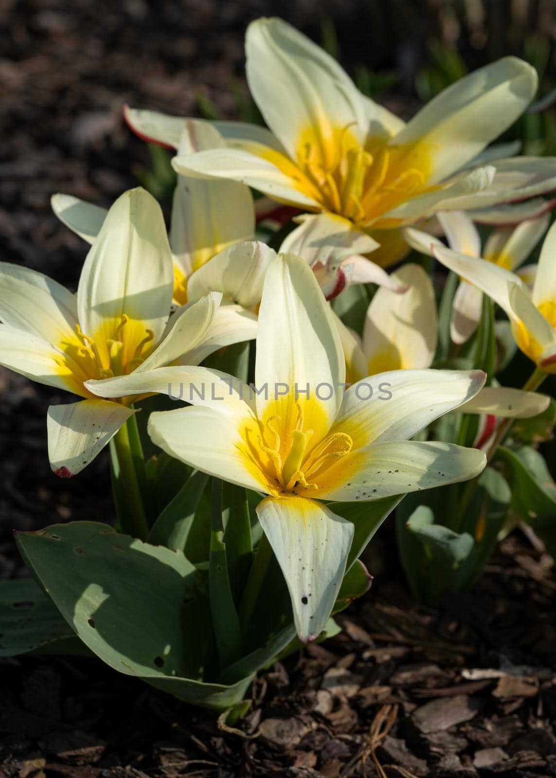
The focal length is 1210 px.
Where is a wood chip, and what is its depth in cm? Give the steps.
Location: (444, 713)
Endpoints: (413, 722), (479, 703)
Span in pixels = sqrt((479 - 413)**2 + (722 - 703)**2) = 69 px
True span ~ 2.2 cm
Distance from the camera = focal length * true span / span in pixels = 1210 * 2.2 / 69 = 38.6 cm
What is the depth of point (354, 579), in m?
0.341
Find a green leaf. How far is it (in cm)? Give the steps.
Location: (129, 605)
Endpoints: (41, 531), (239, 701)
Span in pixels = sqrt((239 - 41)**2 + (701 - 531)**2) = 261 px
True span ~ 7.3 cm
Distance from the camera = focal length * true span / span in pixels = 1210 * 7.3 / 261 = 33.8 cm
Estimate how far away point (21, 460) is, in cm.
50.8
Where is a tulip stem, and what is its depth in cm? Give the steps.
Location: (494, 445)
Endpoints: (456, 531), (540, 369)
Span in pixels = sqrt((540 - 456)**2 + (531 - 369)**2) = 182 px
True span ~ 5.8 cm
Distance from the camera = focal length * true span / span in pixels = 1210 * 5.8 / 182 = 38.6 cm
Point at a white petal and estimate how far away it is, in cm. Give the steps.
Location: (296, 342)
Endpoints: (287, 254), (315, 434)
Span in pixels = sqrt((315 - 287)**2 + (434 - 254)**2) = 182 px
True span ~ 5.0 cm
Distance from the camera = focal length * true span / span in pixels = 1210 * 5.0 / 182 = 33.2 cm
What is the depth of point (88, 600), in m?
0.331
